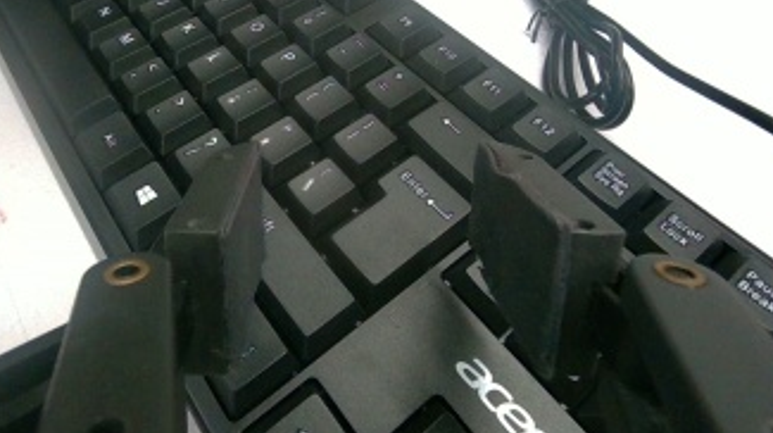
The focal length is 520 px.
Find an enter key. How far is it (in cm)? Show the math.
Location: (398, 236)
Opposite edges: (350, 282), (448, 184)
Size in pixels = √((448 - 350)² + (282 - 184)²) = 139 px
Real size ≈ 3.6 cm
Distance from the camera = focal length · real size / size in pixels = 520 · 3.6 / 139 = 13.5 cm
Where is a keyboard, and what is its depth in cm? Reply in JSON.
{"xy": [198, 32], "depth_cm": 17.4}
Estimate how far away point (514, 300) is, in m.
0.082
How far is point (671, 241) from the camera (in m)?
0.122
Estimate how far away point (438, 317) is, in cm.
11.8
